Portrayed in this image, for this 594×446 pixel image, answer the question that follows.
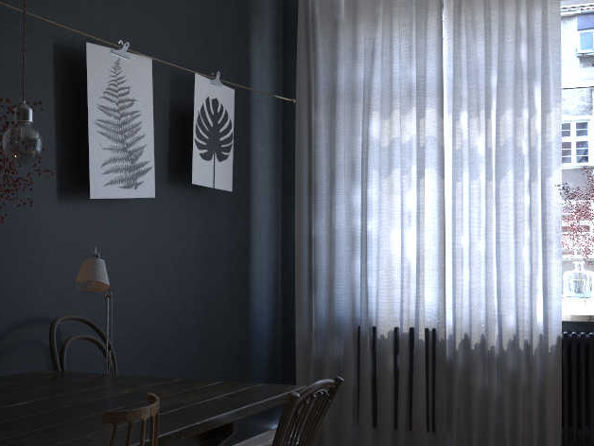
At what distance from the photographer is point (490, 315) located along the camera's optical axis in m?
4.59

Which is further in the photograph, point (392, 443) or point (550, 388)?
point (392, 443)

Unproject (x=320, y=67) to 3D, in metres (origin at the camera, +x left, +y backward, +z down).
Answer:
(-0.14, -5.19, -0.96)

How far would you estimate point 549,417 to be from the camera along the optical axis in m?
4.43

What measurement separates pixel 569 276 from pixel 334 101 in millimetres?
1741

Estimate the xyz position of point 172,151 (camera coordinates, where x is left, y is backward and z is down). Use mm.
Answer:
(631, -4337, -366)

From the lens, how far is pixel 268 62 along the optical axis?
5.31m

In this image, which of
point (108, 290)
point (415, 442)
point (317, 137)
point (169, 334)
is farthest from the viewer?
point (317, 137)

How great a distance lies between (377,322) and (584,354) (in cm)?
119

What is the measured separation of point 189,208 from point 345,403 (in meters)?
1.52

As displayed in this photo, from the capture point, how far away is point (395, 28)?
498 centimetres

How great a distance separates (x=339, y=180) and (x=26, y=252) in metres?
2.18

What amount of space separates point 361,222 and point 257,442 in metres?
1.46

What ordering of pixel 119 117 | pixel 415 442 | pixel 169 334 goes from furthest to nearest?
pixel 415 442 → pixel 169 334 → pixel 119 117

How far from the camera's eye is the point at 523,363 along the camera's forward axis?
451 cm

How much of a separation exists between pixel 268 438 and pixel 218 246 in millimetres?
1299

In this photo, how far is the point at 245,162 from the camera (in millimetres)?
5021

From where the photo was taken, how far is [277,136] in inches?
213

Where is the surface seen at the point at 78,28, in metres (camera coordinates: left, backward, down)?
(0.94, -3.71, -0.84)

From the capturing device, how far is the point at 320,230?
5146mm

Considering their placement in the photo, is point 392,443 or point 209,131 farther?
point 392,443

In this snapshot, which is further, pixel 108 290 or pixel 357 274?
pixel 357 274

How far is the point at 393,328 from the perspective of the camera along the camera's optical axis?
16.1 ft
